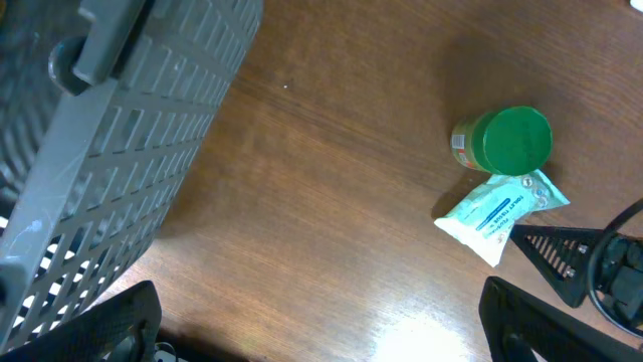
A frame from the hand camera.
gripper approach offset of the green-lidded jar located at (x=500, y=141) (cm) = 22.0
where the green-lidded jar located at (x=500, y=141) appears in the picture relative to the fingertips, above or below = above
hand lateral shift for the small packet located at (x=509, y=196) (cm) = 20.3 right
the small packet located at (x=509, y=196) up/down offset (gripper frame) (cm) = 9.8 down
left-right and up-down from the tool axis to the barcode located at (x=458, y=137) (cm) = 15.0 right; 4.2 down
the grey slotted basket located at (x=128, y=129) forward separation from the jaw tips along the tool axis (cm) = 10.6
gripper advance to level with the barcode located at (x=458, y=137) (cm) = 27.5
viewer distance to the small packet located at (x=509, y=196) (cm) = 35.4
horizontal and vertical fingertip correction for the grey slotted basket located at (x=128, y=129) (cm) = 10.9 left; 1.9 up
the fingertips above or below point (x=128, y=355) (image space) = above
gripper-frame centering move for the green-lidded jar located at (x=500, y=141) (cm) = 16.7 right; 2.7 down
